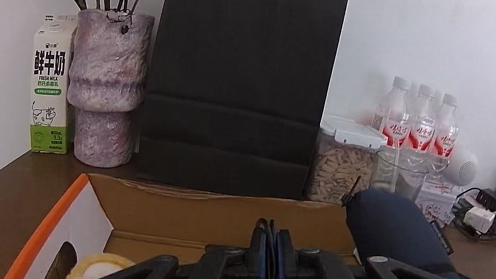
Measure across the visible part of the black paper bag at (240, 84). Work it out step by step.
True size ≈ 25.1 cm
Opposite edges: (149, 66), (325, 101)
Apparent size = √((325 − 149)² + (101 − 66)²) = 179 px
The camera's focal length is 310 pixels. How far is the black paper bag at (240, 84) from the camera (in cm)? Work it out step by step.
Distance = focal length × true size / apparent size = 310 × 25.1 / 179 = 43.5 cm
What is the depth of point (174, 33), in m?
0.389
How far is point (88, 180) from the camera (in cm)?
27.0
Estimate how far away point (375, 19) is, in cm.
49.9
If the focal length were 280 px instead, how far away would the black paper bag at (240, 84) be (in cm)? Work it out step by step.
Distance = focal length × true size / apparent size = 280 × 25.1 / 179 = 39.3 cm
